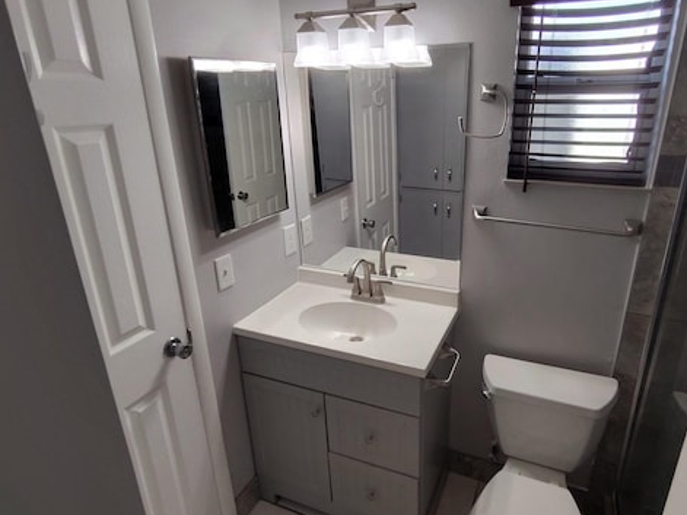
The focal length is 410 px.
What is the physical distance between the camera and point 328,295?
1832 millimetres

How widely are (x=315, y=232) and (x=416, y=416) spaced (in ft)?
2.98

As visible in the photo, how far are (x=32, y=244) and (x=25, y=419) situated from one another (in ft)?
1.34

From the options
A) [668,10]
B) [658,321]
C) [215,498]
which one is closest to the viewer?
[668,10]

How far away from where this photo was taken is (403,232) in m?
1.70

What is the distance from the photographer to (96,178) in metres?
1.08

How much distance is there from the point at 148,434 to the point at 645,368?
1.67 meters

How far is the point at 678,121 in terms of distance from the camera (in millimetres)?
1122

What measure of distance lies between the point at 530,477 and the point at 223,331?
121 centimetres

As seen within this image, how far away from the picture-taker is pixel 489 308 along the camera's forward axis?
1603 millimetres

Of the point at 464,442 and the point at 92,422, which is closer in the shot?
the point at 92,422

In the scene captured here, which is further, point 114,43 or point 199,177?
point 199,177

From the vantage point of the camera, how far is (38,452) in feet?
3.65

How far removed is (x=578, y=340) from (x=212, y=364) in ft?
4.43

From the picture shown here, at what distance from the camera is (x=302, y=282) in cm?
195

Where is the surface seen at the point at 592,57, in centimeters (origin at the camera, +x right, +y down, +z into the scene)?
(78, -63, 118)

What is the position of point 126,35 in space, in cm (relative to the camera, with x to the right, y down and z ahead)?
(-54, -56, 110)

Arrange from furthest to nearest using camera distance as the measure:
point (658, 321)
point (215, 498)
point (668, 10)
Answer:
point (215, 498) > point (658, 321) > point (668, 10)

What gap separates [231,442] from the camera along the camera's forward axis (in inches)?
67.6

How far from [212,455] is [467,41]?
1735 millimetres

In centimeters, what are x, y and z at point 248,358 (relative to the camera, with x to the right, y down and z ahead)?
(-35, 38, 165)

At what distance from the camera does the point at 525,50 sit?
4.12 ft

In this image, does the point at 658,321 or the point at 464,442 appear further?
the point at 464,442
